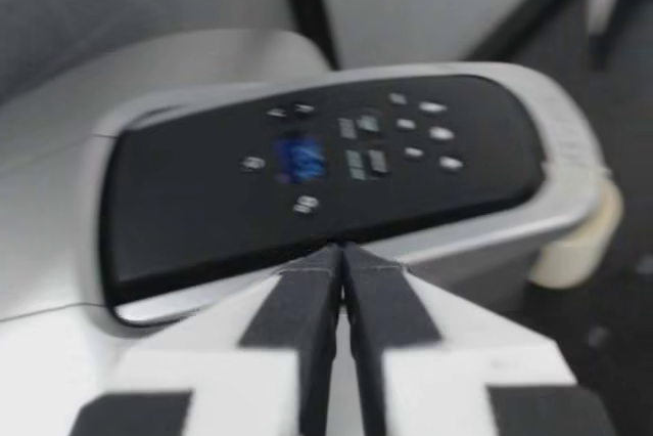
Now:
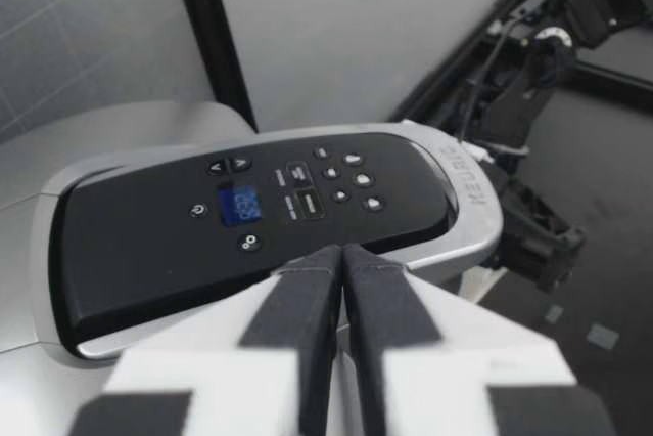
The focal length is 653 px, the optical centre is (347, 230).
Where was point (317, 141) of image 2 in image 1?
[395, 84]
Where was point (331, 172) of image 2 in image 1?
[405, 123]
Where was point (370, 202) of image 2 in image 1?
[446, 161]
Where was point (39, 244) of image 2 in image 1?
[89, 192]
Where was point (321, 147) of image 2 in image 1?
[398, 92]
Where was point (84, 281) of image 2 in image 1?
[129, 238]
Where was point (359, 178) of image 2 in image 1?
[437, 132]
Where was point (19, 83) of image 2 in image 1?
[84, 7]
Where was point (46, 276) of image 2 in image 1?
[93, 229]
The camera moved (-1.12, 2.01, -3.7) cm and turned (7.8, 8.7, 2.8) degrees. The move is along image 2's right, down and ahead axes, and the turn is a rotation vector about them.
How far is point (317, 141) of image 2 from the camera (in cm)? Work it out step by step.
Same point in image 1: (395, 84)
Lens distortion: small
With the camera's turn undone = (395, 84) rotated by (-7.8, -8.7, -2.8) degrees = (291, 175)
Shift in y = 175 - 141 = 34 px
Pixels from centre = 175 - 230 = -55 px
Depth = (focal length × move down - pixels from centre × move ahead) / shift = (653 × 2.01 - (-55) × (-3.7)) / 34 = (1312.53 - 203.5) / 34 = 1109.03 / 34 = 32.6 cm
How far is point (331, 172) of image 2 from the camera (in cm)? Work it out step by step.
Same point in image 1: (405, 123)
Lens distortion: small
With the camera's turn undone = (405, 123) rotated by (-7.8, -8.7, -2.8) degrees = (302, 213)
Shift in y = 213 - 172 = 41 px
Pixels from centre = 213 - 230 = -17 px
Depth = (focal length × move down - pixels from centre × move ahead) / shift = (653 × 2.01 - (-17) × (-3.7)) / 41 = (1312.53 - 62.9) / 41 = 1249.63 / 41 = 30.5 cm
